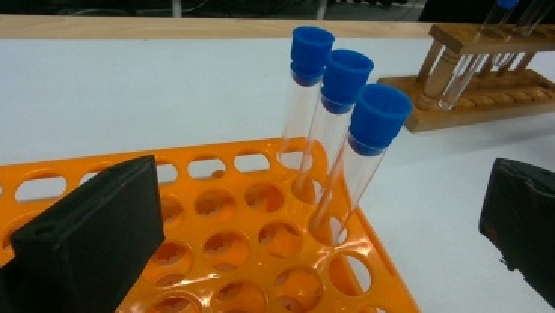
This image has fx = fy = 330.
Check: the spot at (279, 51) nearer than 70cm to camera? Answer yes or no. yes
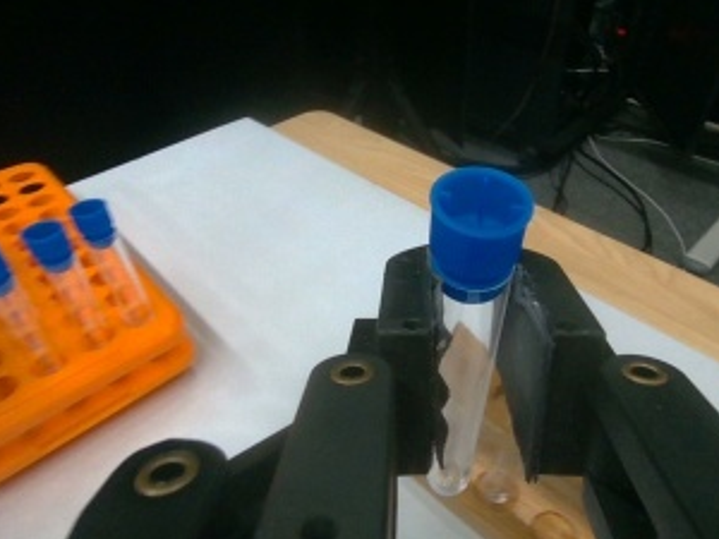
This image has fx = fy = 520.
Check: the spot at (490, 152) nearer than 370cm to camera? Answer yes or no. yes
